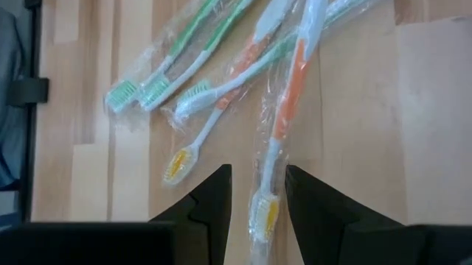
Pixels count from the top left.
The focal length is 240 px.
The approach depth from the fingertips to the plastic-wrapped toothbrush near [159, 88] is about 9.1 cm.
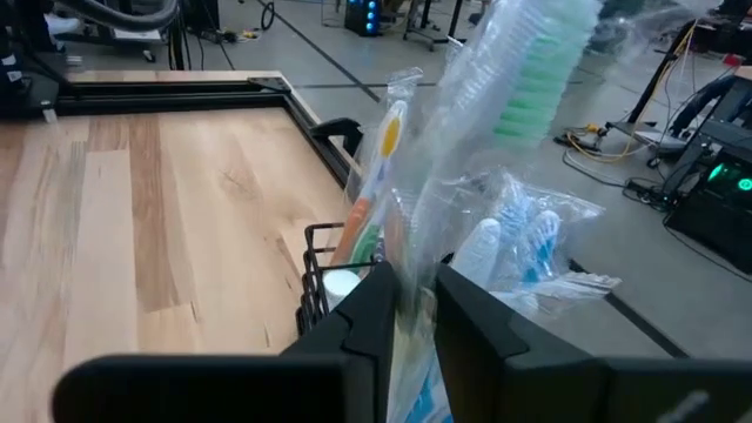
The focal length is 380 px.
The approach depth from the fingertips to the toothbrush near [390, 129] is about 10.7 cm.
